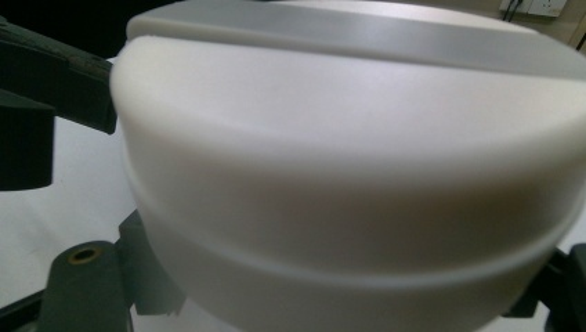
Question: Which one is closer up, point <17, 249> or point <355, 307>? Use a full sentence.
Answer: Comparing how far point <17, 249> and point <355, 307> are from the camera, the nearer is point <355, 307>.

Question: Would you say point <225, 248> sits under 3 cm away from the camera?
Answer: no

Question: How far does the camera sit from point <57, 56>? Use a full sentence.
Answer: The depth of point <57, 56> is 7.9 cm.

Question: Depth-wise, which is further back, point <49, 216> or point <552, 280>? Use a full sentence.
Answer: Comparing point <552, 280> and point <49, 216>, the more distant object is point <49, 216>.

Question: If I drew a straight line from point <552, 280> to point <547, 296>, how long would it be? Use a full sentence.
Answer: Taking depth into account, point <552, 280> and point <547, 296> are 0.5 cm apart.

